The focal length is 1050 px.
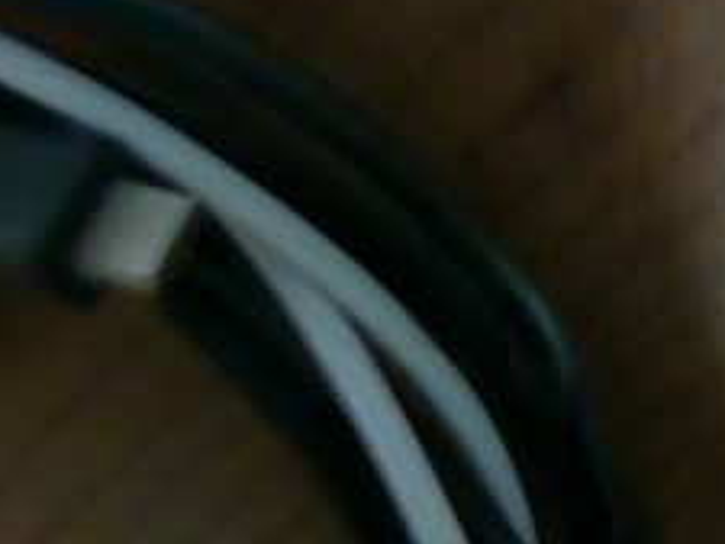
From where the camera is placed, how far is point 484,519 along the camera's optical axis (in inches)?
3.08

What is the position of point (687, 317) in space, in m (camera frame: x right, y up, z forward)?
(0.026, -0.004, 0.081)

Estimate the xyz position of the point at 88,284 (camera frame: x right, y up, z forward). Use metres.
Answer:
(-0.017, -0.001, 0.074)

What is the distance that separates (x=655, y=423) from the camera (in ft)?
0.277

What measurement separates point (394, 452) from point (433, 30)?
31mm

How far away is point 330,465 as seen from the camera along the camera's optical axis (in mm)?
79

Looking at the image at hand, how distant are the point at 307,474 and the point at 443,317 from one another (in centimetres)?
2.2

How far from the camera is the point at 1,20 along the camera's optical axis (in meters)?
0.084

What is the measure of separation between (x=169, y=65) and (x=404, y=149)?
0.68 inches

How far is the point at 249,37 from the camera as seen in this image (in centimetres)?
8.0

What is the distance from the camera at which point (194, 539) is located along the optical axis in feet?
0.319

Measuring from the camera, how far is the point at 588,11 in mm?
77

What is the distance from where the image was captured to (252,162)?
8.0cm

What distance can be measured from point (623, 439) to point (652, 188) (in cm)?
2.2

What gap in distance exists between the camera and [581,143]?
8.0 centimetres

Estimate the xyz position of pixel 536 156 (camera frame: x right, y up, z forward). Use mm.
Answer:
(14, 9, 81)
